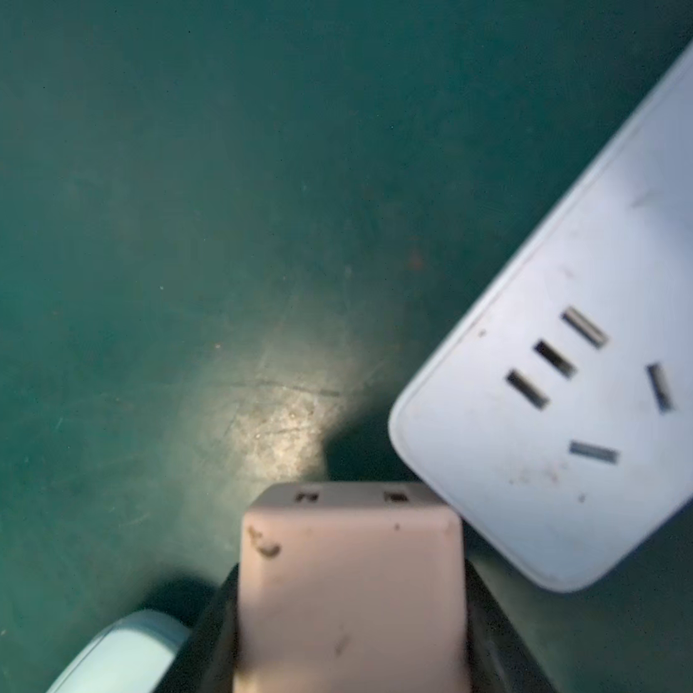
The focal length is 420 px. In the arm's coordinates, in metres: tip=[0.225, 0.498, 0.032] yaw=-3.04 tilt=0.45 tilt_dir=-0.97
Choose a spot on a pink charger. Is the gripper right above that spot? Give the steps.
Pink charger: at (350, 645)
Spot straight below the gripper: (345, 598)
Gap right in the picture: about 0.006 m
Gap up in the picture: about 0.006 m (measured parallel to the ground, though from here the point appears below the landing spot)
Picture right, in the arm's axes = (cos(yaw), sin(yaw)) = (cos(-3.04), sin(-3.04)) = (-0.995, -0.101)
Picture up, in the arm's axes = (-sin(yaw), cos(yaw)) = (0.101, -0.995)
Move = gap right * picture right + gap up * picture up = 0.006 * (-0.995, -0.101) + 0.006 * (0.101, -0.995) = (-0.005, -0.007) m
Target = tip + move = (0.225, 0.498) + (-0.005, -0.007) = (0.220, 0.491) m
Length of the move = sqrt((-0.005)^2 + (-0.007)^2) = 0.009 m
Lined up (within 0.02 m)? 0.009 < 0.02, so yes
